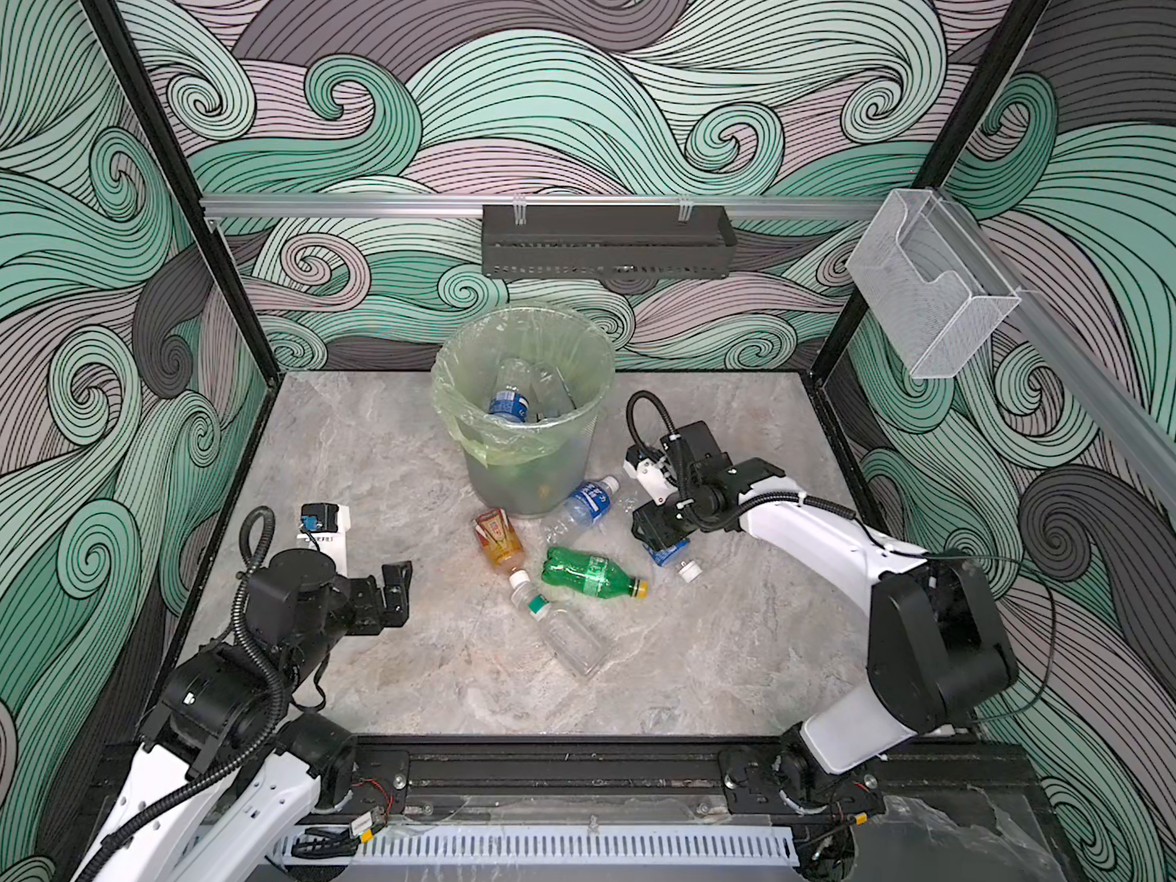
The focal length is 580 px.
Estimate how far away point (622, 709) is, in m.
0.813
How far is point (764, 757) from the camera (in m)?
0.763
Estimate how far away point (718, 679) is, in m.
0.835
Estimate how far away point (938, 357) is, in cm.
81.1
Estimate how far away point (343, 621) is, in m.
0.584
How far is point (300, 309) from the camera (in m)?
1.163
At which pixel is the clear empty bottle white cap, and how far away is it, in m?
(566, 635), 0.883 m
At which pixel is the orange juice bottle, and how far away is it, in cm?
(503, 546), 91.3 cm
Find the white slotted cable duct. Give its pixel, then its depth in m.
(768, 845), 0.710 m
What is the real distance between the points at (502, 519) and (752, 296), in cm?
65.6
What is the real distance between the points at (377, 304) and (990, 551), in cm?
110.3
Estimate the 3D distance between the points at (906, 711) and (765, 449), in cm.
67.9
